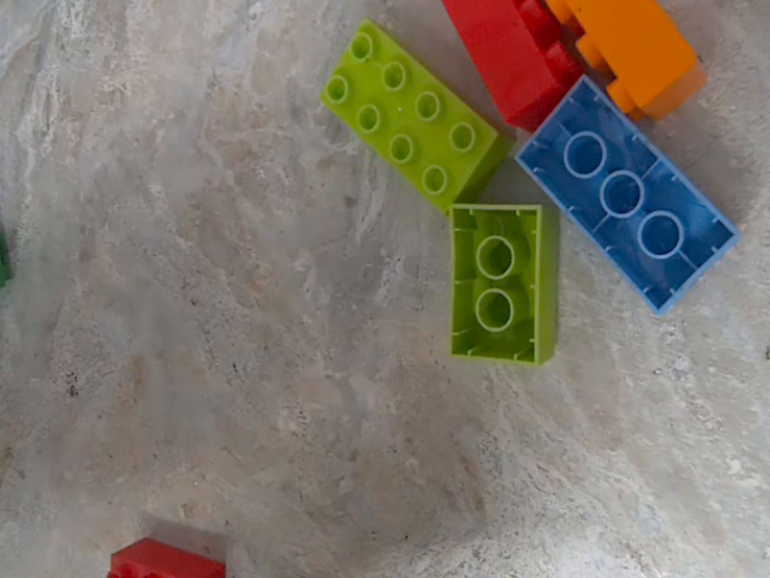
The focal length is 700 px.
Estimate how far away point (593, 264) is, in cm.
23.8
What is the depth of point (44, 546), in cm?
36.3
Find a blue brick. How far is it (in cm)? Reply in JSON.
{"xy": [589, 158], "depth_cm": 22.0}
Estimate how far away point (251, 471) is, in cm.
30.4
